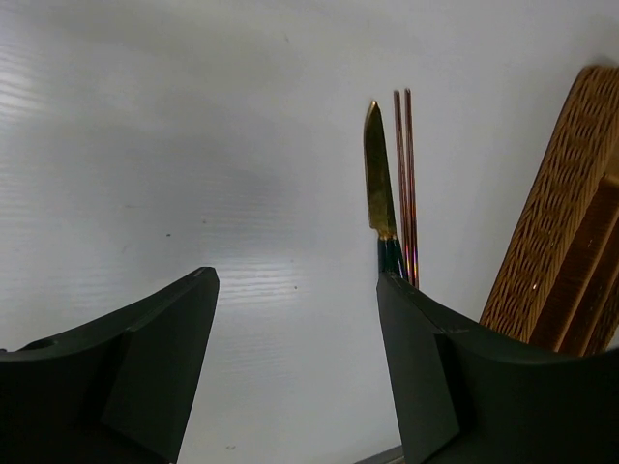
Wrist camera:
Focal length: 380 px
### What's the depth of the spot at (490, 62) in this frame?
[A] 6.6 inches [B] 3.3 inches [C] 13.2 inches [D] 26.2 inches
C

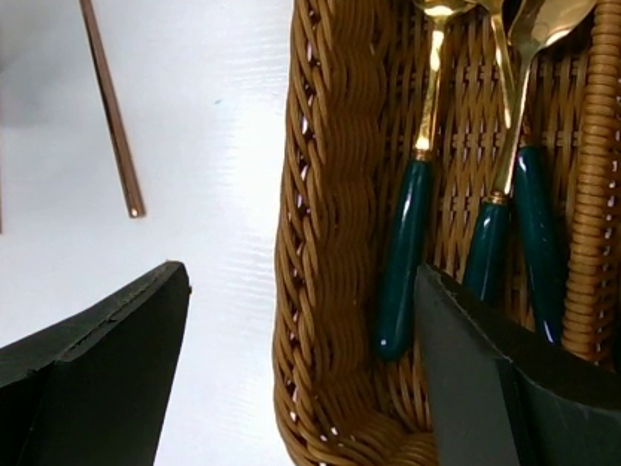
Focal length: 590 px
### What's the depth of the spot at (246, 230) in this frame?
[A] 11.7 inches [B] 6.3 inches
A

